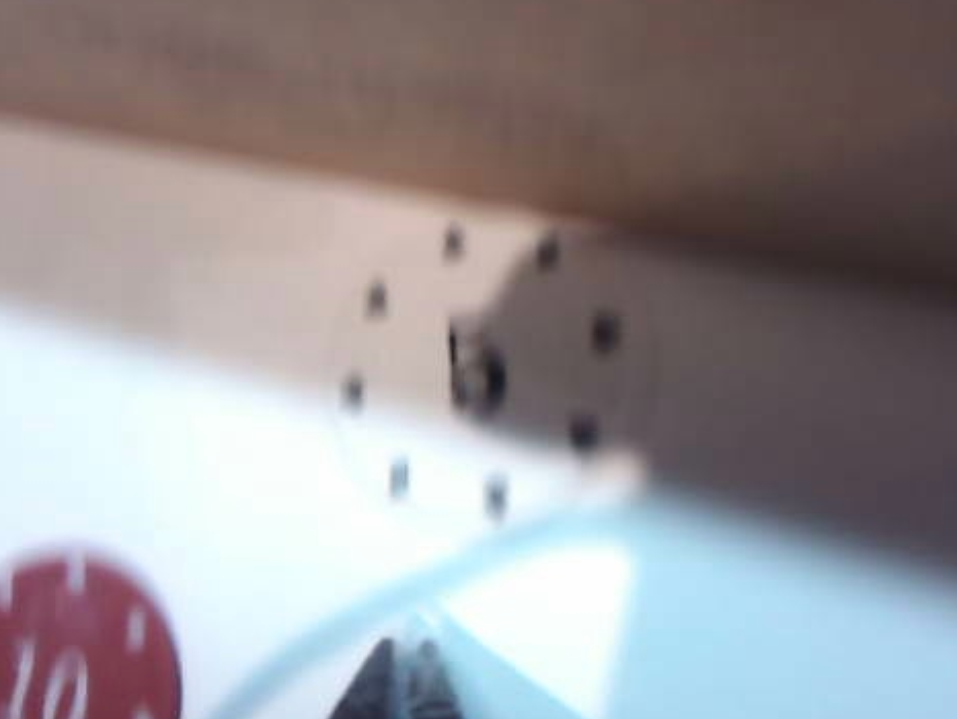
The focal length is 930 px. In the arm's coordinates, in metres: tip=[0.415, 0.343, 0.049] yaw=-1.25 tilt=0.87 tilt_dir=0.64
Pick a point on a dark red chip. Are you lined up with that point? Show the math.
Dark red chip: at (60, 678)
Where the gripper would land if lowered straight down: (444, 635)
Error right in the image ≈ -0.052 m
Error up in the image ≈ -0.008 m
Image right, in the arm's axes = (cos(yaw), sin(yaw)) = (cos(-1.25), sin(-1.25)) = (0.315, -0.949)
Image up, in the arm's axes = (-sin(yaw), cos(yaw)) = (0.949, 0.315)
Move = error right * image right + error up * image up = -0.052 * (0.315, -0.949) + (-0.008) * (0.949, 0.315) = (-0.024, 0.047) m
Goal = tip + move = (0.415, 0.343) + (-0.024, 0.047) = (0.391, 0.390) m
Length of the move = sqrt((-0.024)^2 + 0.047^2) = 0.053 m
Lined up (within 0.02 m)? 0.053 >= 0.02, so no
